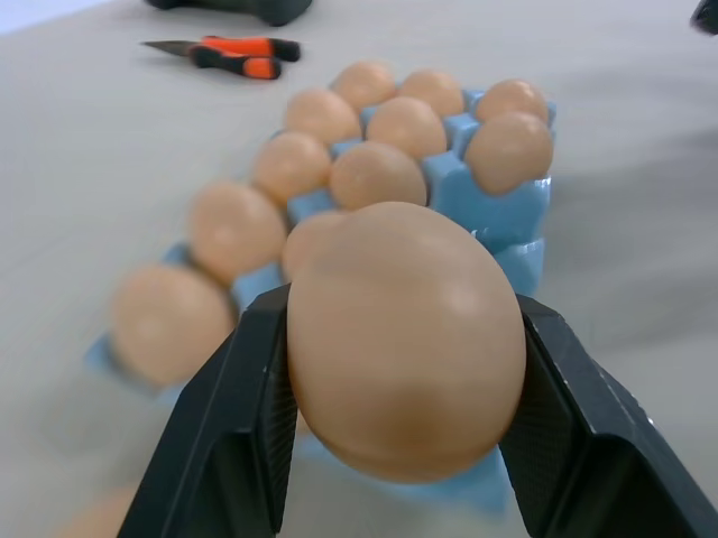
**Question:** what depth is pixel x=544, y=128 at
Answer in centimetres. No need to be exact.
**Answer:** Approx. 18 cm.

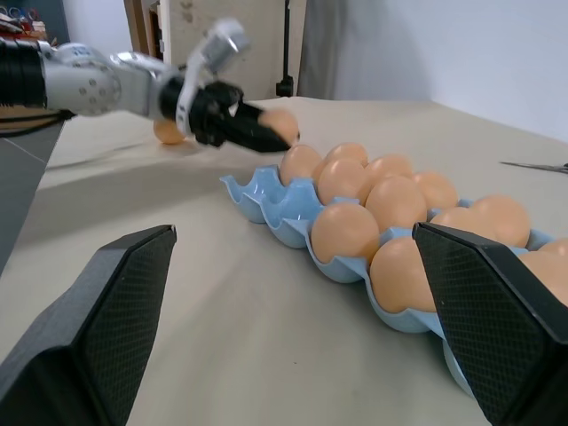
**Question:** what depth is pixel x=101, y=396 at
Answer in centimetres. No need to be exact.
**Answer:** Approx. 6 cm.

